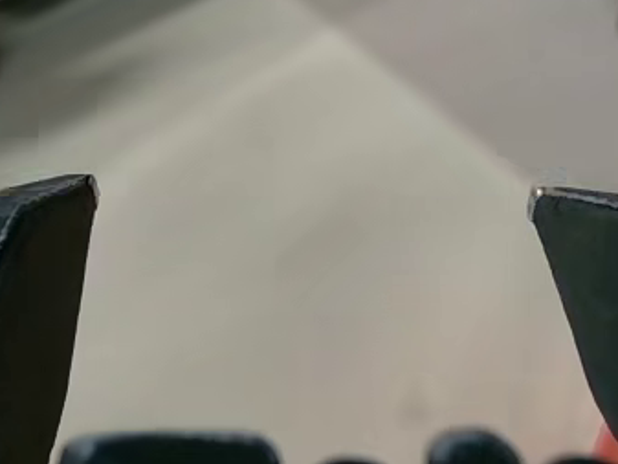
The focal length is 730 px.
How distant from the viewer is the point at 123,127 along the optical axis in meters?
0.356

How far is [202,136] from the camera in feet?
1.149

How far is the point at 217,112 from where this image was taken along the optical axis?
0.363m

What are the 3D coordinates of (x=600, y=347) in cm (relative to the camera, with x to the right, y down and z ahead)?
(3.5, 1.4, 9.2)

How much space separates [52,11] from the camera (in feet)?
1.387

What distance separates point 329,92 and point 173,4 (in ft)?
0.418

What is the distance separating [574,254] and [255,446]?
0.059m

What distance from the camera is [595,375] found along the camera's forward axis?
0.093m

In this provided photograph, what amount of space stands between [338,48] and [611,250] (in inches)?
12.99

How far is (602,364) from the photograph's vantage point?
0.091 metres

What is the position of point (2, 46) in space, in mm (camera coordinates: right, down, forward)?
(-176, -106, 399)

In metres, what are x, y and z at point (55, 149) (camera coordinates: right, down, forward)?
(-0.123, -0.040, 0.345)

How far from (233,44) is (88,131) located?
0.101 meters

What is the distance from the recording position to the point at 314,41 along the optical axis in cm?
40.5

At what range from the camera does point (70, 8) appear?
1.399 ft

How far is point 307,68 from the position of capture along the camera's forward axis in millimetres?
389

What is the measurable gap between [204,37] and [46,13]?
0.102 meters
